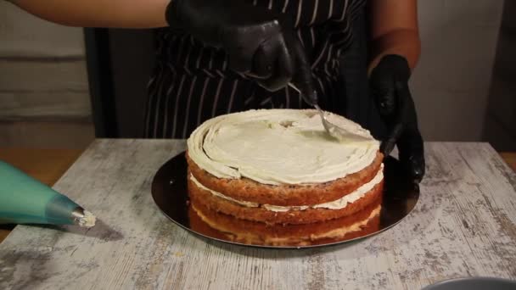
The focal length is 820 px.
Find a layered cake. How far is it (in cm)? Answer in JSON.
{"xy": [283, 174], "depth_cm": 84.1}
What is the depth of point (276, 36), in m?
0.882
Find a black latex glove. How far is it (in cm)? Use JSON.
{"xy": [398, 113], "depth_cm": 102.2}
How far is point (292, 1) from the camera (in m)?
1.085
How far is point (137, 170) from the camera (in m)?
1.034
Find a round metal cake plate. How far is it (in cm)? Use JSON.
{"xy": [179, 200], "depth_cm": 90.8}
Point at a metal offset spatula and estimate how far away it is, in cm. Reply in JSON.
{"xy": [328, 124], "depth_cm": 94.8}
